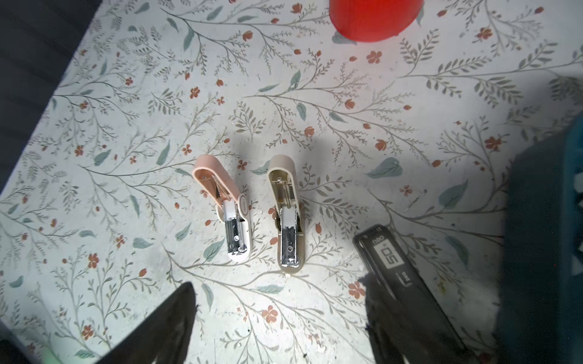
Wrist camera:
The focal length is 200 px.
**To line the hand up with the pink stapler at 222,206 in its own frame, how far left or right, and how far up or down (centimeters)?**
Left by 6.0 cm, down by 3.7 cm.

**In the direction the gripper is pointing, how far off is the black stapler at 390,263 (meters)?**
Approximately 0.051 m.

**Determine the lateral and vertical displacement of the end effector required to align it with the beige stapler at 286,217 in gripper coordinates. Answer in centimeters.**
Right by 0.7 cm, down by 3.7 cm.

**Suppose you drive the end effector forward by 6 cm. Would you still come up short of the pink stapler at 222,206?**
Yes.

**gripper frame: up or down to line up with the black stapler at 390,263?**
Down.

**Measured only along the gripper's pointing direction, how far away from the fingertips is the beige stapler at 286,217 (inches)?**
Approximately 4.0 in.

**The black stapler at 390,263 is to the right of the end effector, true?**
Yes.

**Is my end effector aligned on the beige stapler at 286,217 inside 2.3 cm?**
No.

